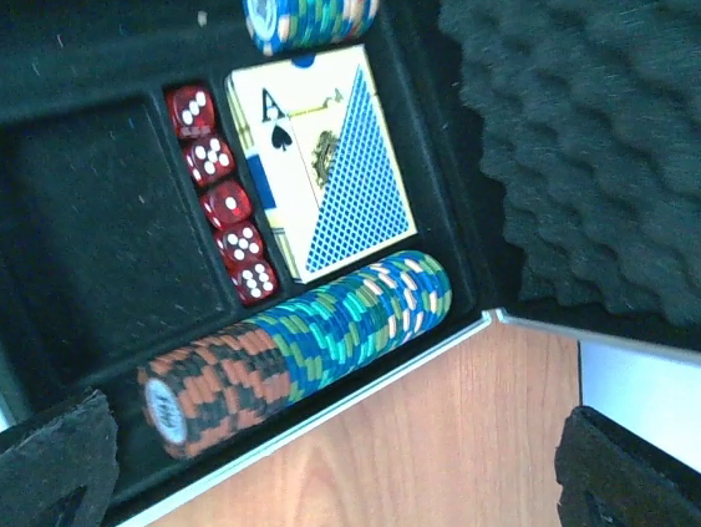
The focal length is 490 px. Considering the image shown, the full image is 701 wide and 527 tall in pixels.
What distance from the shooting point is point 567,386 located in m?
0.33

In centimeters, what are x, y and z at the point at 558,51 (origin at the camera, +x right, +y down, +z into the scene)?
(7.3, -7.5, 17.2)

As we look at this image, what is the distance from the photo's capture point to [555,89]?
0.591 ft

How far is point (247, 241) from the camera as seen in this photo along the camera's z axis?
0.21 metres

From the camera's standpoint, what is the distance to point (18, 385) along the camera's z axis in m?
0.16

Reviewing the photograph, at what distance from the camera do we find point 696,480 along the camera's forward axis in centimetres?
6.7

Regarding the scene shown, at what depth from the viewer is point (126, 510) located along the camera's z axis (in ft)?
0.58

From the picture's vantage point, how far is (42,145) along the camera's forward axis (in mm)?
180

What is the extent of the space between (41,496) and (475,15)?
208 millimetres

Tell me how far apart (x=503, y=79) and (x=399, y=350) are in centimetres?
12.8

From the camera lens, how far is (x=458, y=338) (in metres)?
0.24

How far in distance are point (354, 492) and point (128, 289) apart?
154 mm

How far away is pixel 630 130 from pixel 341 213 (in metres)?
0.12

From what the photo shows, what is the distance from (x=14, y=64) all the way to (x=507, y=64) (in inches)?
7.36

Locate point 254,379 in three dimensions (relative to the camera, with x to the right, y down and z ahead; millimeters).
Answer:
(-37, 45, 188)

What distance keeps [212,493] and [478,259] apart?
16.6 centimetres

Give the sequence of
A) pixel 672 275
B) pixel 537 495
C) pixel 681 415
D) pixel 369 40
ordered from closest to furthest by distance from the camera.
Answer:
1. pixel 672 275
2. pixel 369 40
3. pixel 681 415
4. pixel 537 495

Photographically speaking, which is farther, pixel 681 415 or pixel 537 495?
pixel 537 495

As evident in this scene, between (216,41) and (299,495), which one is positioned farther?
(299,495)

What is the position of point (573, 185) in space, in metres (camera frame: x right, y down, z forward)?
(0.087, -0.031, 0.192)

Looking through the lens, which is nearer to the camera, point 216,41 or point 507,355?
point 216,41

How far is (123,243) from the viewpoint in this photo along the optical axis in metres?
0.20

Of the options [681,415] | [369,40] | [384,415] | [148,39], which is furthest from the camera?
[681,415]
